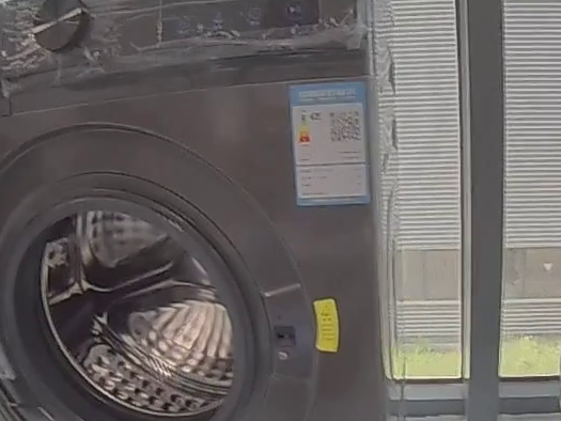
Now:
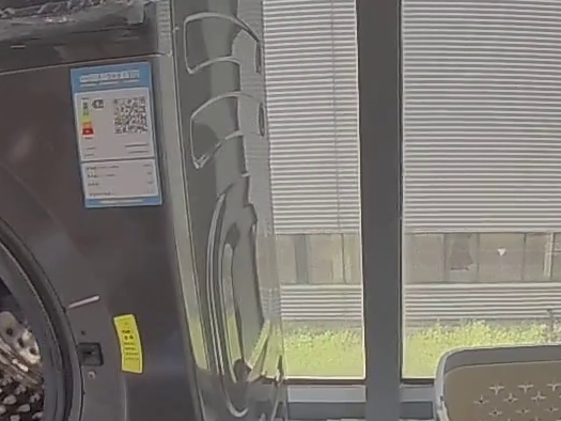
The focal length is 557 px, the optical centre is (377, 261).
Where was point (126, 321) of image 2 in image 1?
[326, 305]
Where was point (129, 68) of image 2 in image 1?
[345, 86]
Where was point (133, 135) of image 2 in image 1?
[346, 143]
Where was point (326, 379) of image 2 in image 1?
[425, 380]
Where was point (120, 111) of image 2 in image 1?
[335, 123]
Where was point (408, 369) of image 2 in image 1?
[503, 368]
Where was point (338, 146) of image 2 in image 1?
[439, 160]
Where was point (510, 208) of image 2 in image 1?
out of view
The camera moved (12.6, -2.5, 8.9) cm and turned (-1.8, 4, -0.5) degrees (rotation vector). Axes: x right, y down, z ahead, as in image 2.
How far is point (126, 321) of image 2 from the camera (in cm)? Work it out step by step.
Match in image 1: (326, 305)
Lens distortion: too large to triangulate
Depth ≈ 45.3 cm
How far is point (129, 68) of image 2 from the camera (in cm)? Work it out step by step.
Match in image 1: (345, 86)
Lens distortion: too large to triangulate
Depth ≈ 38.9 cm
